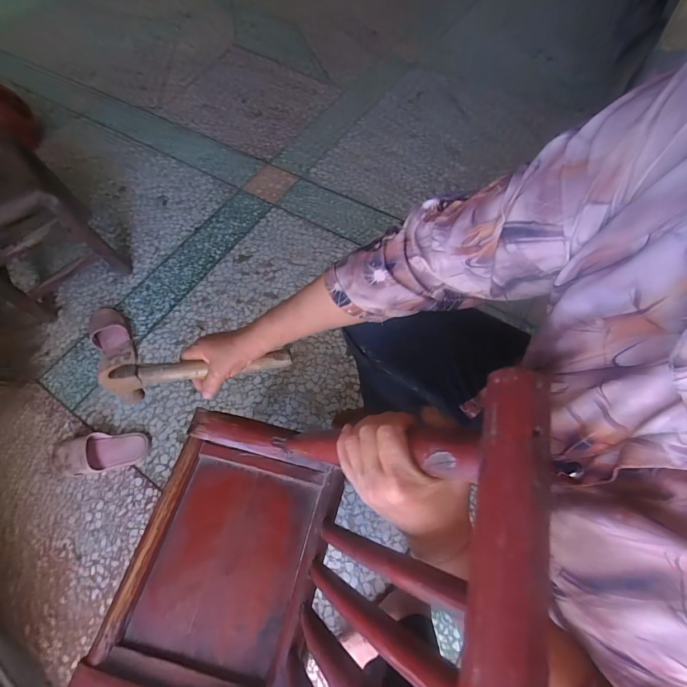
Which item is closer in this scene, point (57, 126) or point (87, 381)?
point (87, 381)

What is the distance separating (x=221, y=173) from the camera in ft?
4.071

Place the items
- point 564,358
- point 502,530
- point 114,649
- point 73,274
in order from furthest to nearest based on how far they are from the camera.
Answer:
point 73,274
point 114,649
point 564,358
point 502,530

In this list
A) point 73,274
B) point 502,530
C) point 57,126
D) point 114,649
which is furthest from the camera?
point 57,126

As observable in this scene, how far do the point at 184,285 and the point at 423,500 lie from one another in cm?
98.6

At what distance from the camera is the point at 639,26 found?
1.040m

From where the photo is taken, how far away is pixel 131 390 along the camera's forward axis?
1.492 feet

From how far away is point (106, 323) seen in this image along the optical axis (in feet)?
3.066

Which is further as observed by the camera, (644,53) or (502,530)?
(644,53)

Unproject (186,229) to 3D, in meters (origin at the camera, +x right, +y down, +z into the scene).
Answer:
(-0.513, -0.371, 1.133)

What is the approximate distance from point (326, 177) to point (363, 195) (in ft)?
0.540

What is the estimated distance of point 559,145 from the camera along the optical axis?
24.1 cm

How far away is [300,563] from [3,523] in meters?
0.761

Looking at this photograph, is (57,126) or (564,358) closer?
(564,358)

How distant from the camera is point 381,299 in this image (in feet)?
1.261

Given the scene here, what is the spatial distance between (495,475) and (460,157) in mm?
1296

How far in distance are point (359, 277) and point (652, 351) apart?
0.826 ft

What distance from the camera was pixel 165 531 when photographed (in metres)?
0.468

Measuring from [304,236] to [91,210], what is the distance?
0.753 metres

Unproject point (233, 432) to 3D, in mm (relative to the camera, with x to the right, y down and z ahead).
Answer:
(-164, 133, 521)

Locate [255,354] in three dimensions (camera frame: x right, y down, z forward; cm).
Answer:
(-11.3, 1.5, 44.8)

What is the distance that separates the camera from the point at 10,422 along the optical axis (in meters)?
0.858

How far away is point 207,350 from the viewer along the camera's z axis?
17.72 inches
